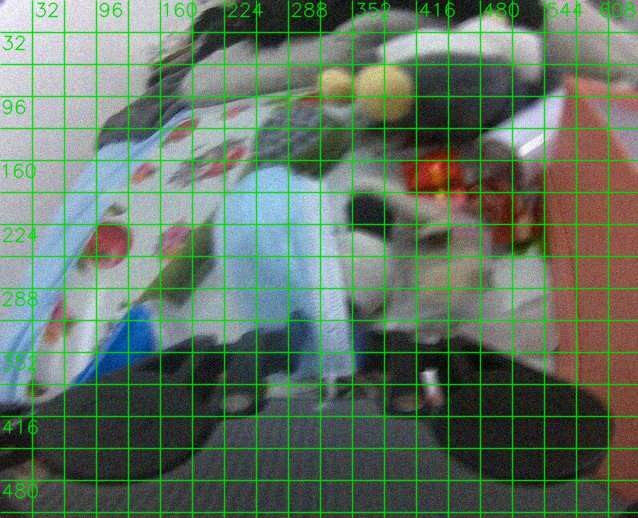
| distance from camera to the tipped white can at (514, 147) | 19.0 cm. |
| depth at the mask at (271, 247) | 16.3 cm. |
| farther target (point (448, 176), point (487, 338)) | Point (448, 176). |
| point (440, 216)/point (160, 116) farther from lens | Point (160, 116). |
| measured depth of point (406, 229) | 20.3 cm. |
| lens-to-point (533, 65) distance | 22.0 cm. |
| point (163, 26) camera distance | 123.1 cm. |
